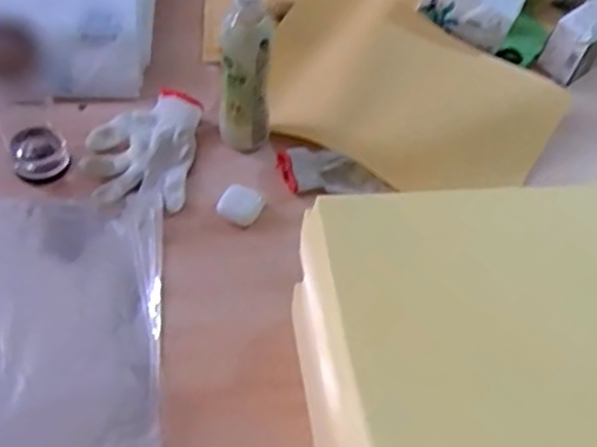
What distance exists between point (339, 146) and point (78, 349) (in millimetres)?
398

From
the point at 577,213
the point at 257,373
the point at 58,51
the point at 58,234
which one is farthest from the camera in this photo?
the point at 58,51

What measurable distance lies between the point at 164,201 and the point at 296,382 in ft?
0.900

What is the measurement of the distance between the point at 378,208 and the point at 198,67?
50.4 centimetres

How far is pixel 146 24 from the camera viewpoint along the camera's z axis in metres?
0.973

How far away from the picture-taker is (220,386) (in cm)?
68.1

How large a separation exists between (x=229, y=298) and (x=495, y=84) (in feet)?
1.578

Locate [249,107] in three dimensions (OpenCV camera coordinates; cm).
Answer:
(-6.0, -14.2, 82.9)

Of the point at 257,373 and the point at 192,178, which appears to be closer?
the point at 257,373

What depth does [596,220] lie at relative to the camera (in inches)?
21.23

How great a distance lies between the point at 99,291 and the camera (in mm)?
737

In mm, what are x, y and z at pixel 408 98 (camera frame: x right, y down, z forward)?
(147, -166, 890)

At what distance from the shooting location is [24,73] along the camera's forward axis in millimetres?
883

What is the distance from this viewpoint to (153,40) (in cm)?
96.8

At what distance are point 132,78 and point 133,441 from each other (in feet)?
1.641

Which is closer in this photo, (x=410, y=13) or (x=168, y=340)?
(x=168, y=340)

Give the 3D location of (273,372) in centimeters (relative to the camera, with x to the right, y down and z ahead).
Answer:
(-2.5, 15.7, 70.0)

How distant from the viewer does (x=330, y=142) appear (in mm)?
867

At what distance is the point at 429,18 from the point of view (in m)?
1.012

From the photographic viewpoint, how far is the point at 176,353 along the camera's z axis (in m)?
0.696

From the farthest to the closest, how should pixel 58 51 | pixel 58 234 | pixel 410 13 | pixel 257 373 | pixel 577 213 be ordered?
pixel 410 13 > pixel 58 51 > pixel 58 234 > pixel 257 373 > pixel 577 213

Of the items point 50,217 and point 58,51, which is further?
point 58,51

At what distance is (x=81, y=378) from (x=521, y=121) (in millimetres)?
640
